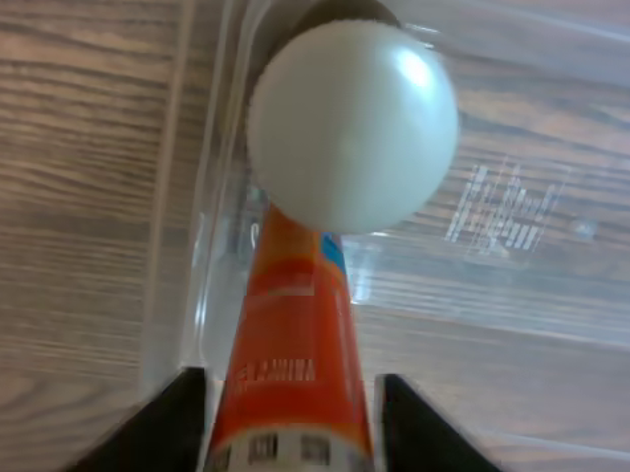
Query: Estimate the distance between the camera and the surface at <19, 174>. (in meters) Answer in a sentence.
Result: Its depth is about 0.168 metres.
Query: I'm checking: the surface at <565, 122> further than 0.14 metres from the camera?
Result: Yes
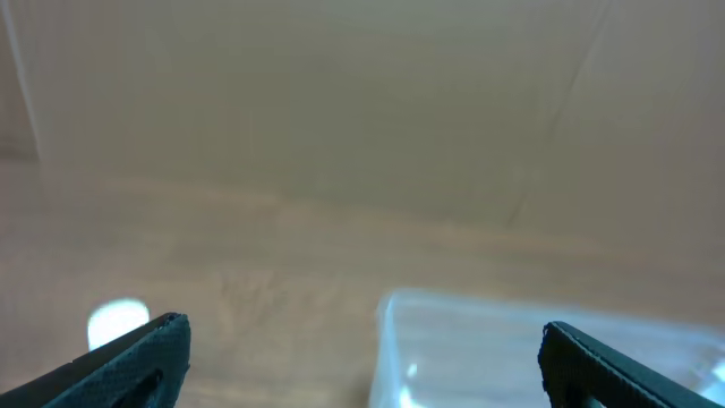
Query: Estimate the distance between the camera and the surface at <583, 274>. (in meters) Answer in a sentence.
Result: Its depth is about 0.585 metres.
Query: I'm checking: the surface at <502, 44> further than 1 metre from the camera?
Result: No
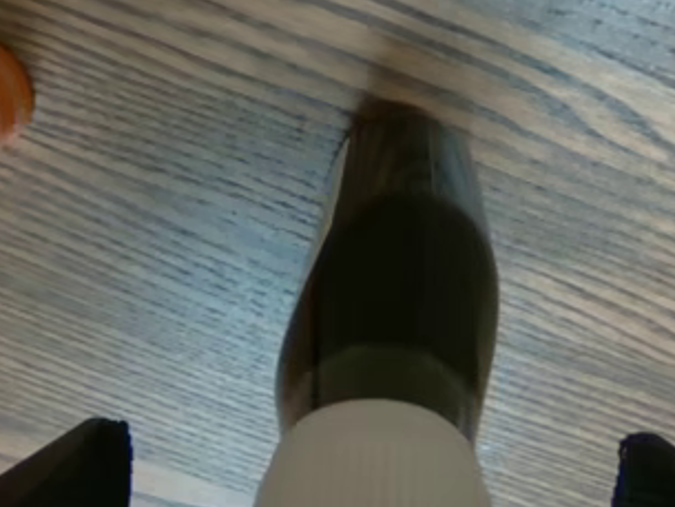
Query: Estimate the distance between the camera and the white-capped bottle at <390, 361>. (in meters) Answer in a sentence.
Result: Its depth is about 0.092 metres.
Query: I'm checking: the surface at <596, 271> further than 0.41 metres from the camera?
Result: No
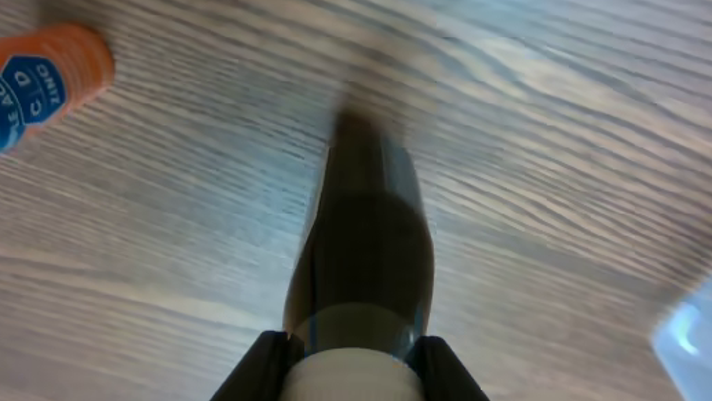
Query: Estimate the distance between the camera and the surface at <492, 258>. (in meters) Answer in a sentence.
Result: Its depth is about 0.197 metres.
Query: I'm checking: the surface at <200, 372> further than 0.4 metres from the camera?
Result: No
